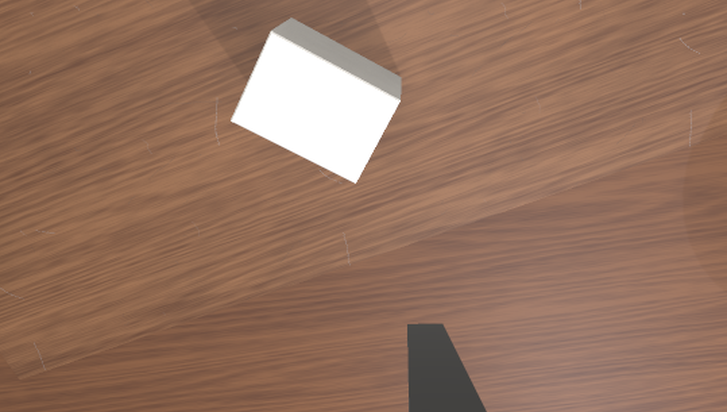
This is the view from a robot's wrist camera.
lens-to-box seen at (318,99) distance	32.7 centimeters.
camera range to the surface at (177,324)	45.2 centimeters.
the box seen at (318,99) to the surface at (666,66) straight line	20.4 centimeters.
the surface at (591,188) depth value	40.2 centimeters.
